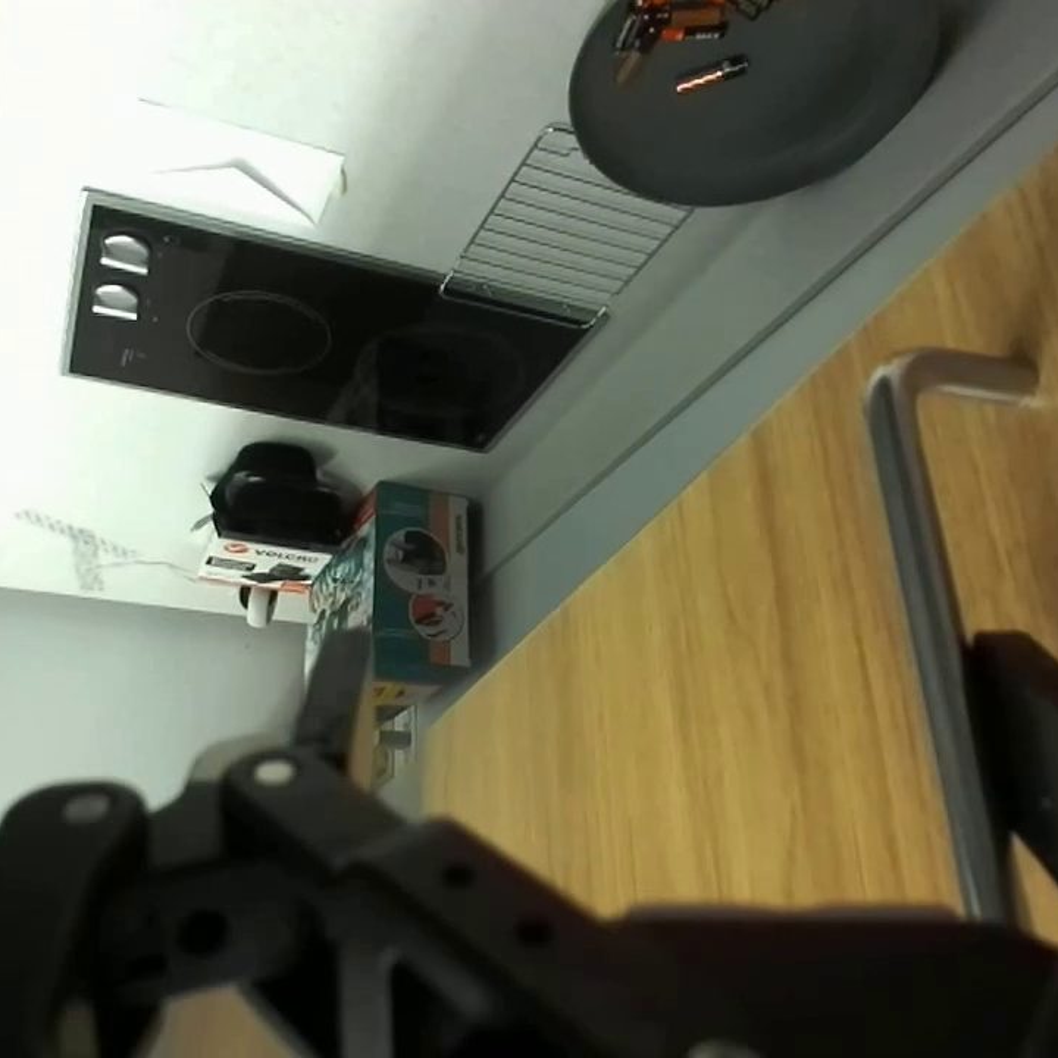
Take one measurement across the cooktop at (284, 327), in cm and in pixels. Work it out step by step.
Actual span ≈ 50.6 cm
Edge pixels: (77, 281), (543, 386)
Span in pixels = √((543 - 77)² + (386 - 281)²) = 478 px
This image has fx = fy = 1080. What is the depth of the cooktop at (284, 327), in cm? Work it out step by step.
Distance from the camera = focal length × actual span / span in pixels = 1080 × 50.6 / 478 = 114.3 cm
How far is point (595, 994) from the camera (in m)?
0.077
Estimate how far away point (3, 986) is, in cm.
8.5
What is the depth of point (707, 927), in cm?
9.5
